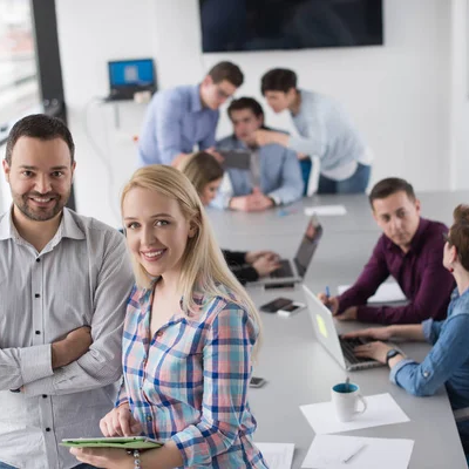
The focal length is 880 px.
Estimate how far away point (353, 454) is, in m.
2.607
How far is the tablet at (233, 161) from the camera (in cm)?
519.9
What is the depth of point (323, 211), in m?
5.395
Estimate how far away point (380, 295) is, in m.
3.984
